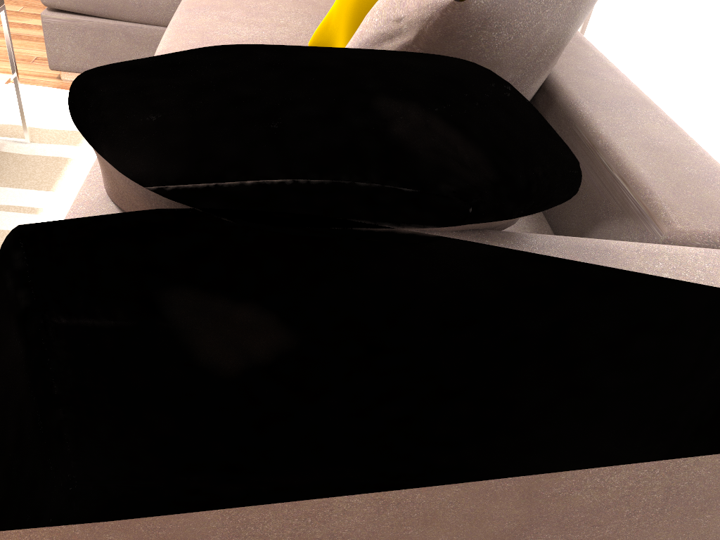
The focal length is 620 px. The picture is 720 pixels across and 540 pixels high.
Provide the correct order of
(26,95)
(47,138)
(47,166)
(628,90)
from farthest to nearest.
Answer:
(26,95) > (47,138) > (47,166) > (628,90)

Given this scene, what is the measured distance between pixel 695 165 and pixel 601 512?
26.6 inches

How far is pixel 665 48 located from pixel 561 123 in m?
0.75

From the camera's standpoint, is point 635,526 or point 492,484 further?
point 635,526

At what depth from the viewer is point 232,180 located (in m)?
1.24

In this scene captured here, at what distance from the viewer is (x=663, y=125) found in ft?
4.37

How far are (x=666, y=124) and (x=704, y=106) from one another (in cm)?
44

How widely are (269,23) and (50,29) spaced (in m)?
1.19

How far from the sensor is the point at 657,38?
1899 mm

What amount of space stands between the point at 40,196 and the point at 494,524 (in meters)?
1.82

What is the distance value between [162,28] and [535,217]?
2.02 m

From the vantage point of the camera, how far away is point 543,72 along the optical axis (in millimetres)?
1319

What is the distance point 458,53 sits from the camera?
3.42ft

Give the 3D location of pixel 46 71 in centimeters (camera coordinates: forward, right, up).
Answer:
(285, -143, 91)

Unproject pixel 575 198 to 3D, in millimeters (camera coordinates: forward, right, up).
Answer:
(1285, 444, 147)

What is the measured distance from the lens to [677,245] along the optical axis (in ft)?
3.24

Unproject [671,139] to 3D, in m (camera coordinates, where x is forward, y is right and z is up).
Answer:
(1.27, 0.64, 0.27)

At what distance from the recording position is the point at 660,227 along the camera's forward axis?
1011mm

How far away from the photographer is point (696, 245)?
3.24ft

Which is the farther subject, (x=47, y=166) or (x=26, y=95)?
(x=26, y=95)

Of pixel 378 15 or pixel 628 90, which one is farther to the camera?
pixel 628 90

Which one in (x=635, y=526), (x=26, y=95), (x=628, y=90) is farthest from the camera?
(x=26, y=95)

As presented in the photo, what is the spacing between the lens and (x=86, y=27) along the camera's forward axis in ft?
8.66
